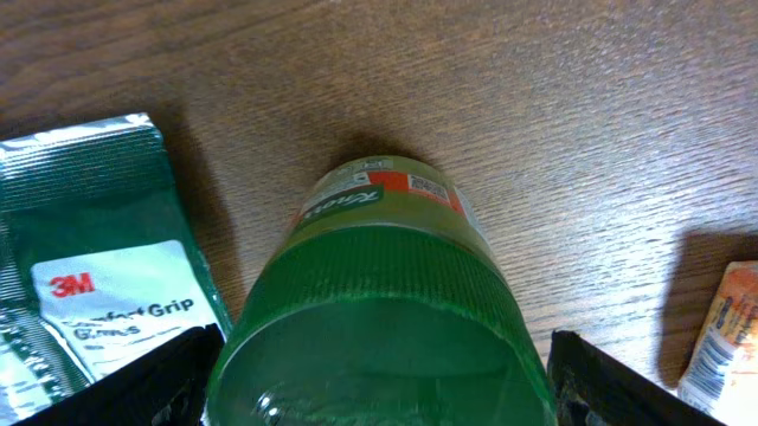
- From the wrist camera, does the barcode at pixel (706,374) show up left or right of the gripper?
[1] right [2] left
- 1
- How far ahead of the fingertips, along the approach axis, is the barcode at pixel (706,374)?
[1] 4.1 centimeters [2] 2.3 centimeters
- 1
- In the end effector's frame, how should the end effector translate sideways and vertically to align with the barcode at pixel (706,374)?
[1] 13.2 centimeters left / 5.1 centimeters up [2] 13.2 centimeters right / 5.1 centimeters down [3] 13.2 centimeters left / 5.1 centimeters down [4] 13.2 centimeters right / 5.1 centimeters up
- 2
